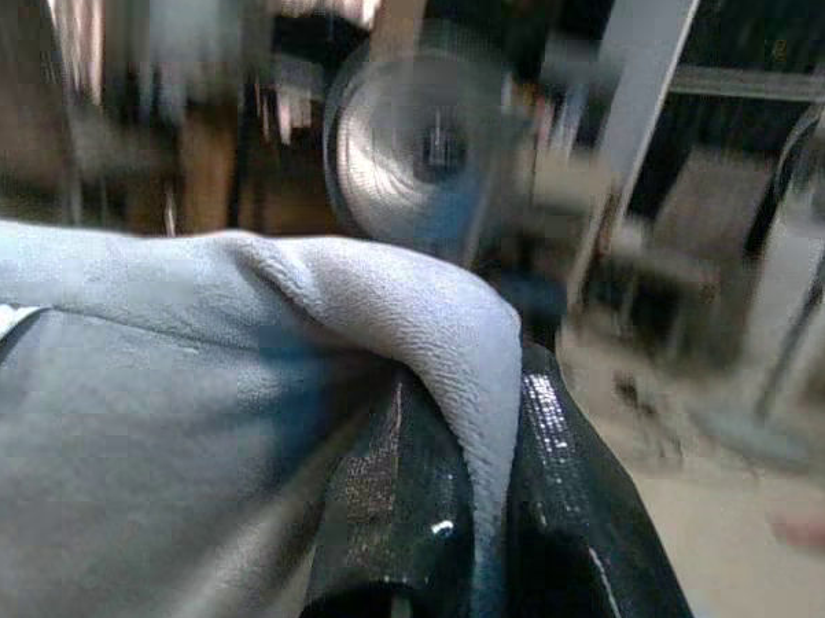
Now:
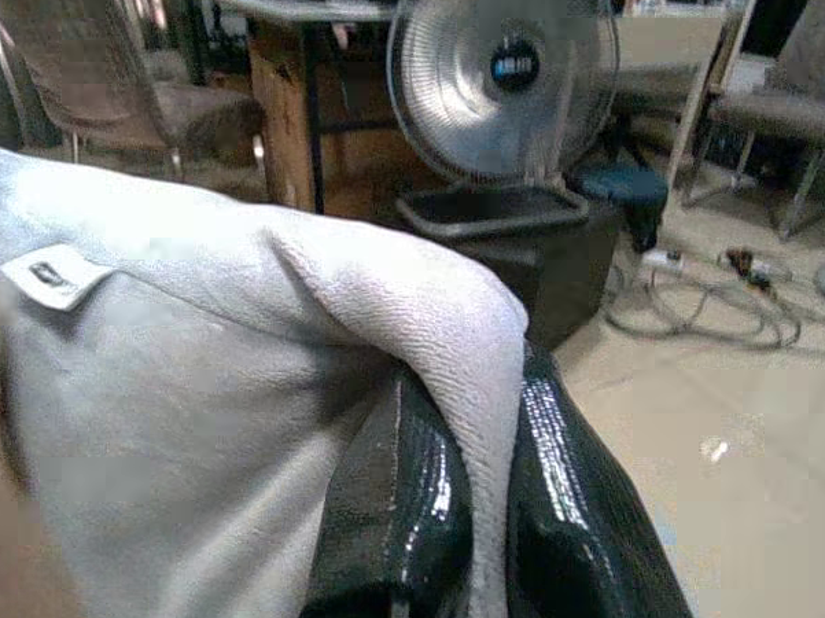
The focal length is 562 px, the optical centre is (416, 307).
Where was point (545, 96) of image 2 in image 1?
[468, 193]
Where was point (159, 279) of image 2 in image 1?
moved
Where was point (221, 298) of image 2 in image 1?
moved
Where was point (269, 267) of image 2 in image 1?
moved
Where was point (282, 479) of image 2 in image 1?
moved
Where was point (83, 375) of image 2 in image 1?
moved
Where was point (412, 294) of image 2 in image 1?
moved
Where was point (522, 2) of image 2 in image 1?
[456, 107]
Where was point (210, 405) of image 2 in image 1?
moved
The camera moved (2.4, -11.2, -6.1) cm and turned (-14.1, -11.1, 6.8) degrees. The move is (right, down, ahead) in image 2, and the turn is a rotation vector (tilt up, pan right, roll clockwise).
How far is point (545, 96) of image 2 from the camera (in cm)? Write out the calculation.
Match in image 1: (468, 193)
Lens distortion: small
Without the rotation = (468, 193) rotated by (14.1, 11.1, -6.8) degrees = (567, 17)
Disparity in y = 17 - 96 = -79 px
Pixels from centre = 17 - 307 = -290 px
Depth = (focal length × move down - pixels from centre × move ahead) / disparity = (562 × (-11.2) - (-290) × (-6.1)) / (-79) = (-6294.4 - 1769) / (-79) = -8063.4 / (-79) = 102.1 cm
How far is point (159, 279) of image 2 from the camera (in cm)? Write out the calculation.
Match in image 1: it moved, so can't triangulate
Depth by eye ≈ 12.3 cm
